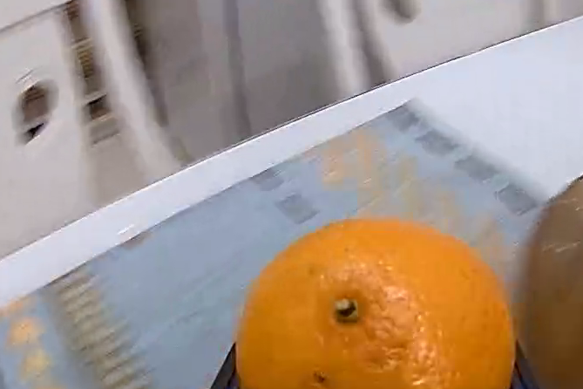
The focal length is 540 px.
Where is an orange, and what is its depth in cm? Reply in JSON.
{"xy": [373, 339], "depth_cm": 8.5}
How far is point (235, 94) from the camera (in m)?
1.077
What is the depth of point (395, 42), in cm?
55.8
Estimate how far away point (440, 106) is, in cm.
45.2
